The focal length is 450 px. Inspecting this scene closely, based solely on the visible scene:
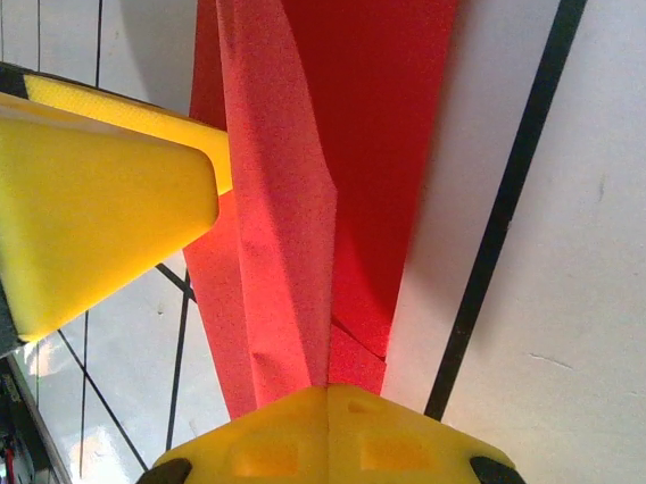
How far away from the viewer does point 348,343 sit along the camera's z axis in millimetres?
103

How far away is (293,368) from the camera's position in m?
0.105

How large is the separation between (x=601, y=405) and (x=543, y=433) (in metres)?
0.012

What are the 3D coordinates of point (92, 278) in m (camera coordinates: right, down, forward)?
(-0.036, 0.006, 0.070)

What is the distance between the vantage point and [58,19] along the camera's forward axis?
239 millimetres

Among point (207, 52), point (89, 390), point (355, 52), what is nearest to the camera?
point (355, 52)

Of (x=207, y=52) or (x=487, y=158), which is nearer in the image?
(x=487, y=158)

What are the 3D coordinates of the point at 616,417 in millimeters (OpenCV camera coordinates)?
(45, 27, 69)

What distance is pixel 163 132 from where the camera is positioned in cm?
12.4

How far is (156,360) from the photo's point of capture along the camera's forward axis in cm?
18.4

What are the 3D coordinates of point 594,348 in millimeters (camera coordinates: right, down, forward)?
(43, 17, 71)

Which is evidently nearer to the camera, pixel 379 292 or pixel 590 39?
pixel 590 39

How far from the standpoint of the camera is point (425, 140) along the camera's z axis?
86 mm

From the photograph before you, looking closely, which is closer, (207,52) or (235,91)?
(235,91)

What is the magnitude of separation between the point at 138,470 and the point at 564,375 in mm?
205

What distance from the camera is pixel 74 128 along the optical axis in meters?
0.066

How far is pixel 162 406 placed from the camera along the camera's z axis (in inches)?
7.26

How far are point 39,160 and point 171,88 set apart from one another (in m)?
0.106

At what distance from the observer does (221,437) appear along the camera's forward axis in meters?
0.069

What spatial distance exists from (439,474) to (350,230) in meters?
0.052

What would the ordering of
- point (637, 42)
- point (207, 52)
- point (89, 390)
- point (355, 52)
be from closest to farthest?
point (637, 42)
point (355, 52)
point (207, 52)
point (89, 390)

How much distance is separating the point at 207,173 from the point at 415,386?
6.1 cm

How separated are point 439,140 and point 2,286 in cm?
7.7
